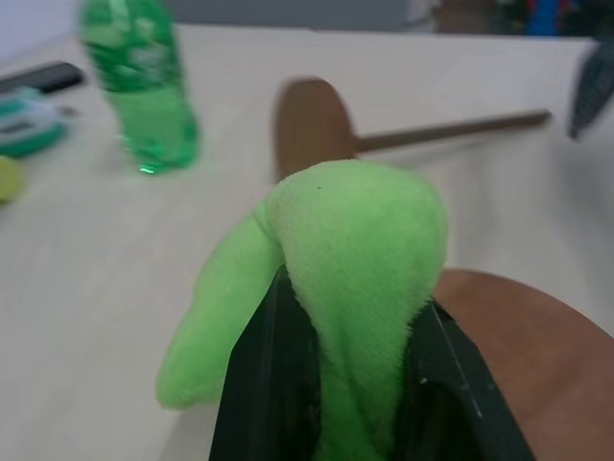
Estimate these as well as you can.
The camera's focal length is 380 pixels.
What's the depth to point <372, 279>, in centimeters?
The camera is 6.5 centimeters from point <372, 279>.
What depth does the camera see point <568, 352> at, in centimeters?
Depth: 16.7 centimeters.
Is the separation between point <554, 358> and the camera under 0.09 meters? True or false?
False.
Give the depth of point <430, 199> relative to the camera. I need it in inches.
Looks like 3.0 inches.
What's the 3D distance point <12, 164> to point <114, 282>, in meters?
Roughly 0.149 meters in a straight line.
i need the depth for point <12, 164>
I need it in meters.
Roughly 0.285 meters from the viewpoint.
